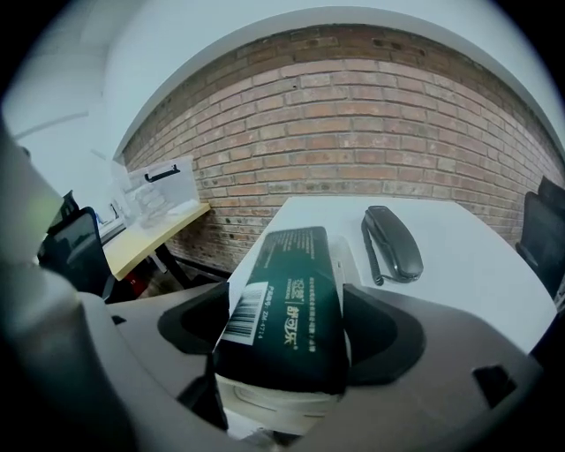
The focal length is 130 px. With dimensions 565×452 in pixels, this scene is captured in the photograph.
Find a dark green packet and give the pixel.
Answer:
[287, 301]

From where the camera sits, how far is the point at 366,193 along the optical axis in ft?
1.59

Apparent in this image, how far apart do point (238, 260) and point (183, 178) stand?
2.184 ft

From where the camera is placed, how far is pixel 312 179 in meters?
0.53

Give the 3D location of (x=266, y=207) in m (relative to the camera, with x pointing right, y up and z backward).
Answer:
(-0.082, 0.081, -0.653)

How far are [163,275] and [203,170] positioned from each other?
144.7 centimetres

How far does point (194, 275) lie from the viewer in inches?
48.30

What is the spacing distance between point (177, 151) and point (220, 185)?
39.4 cm

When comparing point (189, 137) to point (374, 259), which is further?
point (189, 137)

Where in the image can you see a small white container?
(274, 402)

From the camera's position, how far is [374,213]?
25.5 cm

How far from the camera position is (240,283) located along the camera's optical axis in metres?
0.20

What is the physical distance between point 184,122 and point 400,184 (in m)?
1.11

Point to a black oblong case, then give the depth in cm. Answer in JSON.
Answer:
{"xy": [395, 241], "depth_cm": 18.1}

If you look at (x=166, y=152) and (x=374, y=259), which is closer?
(x=374, y=259)

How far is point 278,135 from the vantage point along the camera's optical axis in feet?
1.56

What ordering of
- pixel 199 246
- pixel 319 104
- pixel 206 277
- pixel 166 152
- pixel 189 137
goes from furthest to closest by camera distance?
pixel 206 277
pixel 199 246
pixel 166 152
pixel 189 137
pixel 319 104

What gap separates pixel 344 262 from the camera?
22.2cm

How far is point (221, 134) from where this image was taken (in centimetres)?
53.1

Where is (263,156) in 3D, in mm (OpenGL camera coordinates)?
(-83, 286, -535)
